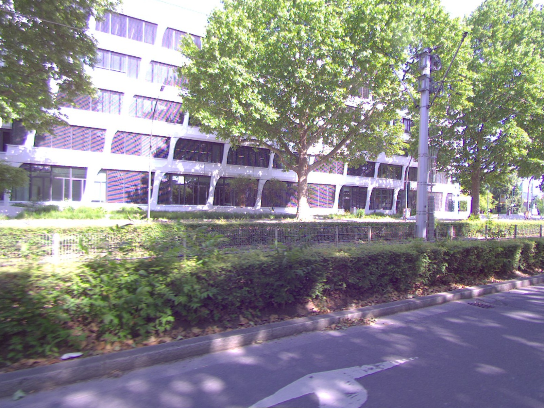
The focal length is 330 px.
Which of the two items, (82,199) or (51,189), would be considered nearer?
(82,199)

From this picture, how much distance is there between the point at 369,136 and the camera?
115 feet

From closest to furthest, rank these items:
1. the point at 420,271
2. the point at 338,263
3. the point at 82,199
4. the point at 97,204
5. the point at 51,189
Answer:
the point at 338,263
the point at 420,271
the point at 97,204
the point at 82,199
the point at 51,189

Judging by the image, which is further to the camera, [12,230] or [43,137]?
[43,137]

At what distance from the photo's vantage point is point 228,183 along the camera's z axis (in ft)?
107

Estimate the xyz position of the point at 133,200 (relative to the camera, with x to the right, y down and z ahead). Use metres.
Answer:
(-13.35, -0.37, 32.40)

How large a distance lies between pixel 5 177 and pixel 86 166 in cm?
808

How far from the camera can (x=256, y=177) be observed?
39160 millimetres

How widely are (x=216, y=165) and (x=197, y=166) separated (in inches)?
86.9

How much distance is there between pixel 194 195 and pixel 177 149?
29.4 feet

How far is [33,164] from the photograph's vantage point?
93.2 feet

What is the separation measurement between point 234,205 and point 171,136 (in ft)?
32.4

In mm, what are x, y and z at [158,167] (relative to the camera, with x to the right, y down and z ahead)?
(-11193, -3515, 33223)

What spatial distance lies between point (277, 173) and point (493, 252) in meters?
33.0

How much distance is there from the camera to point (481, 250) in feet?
24.2

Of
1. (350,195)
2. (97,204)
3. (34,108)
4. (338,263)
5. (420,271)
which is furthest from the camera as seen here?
(350,195)

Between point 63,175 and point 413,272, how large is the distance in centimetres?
3154

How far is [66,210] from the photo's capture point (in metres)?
22.8

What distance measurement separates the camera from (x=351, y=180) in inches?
1810

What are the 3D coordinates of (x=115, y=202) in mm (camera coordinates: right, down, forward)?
(-14612, -105, 31403)

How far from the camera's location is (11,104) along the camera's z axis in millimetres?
17267

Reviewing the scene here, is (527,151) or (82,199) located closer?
(82,199)

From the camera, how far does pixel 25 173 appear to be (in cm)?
2339
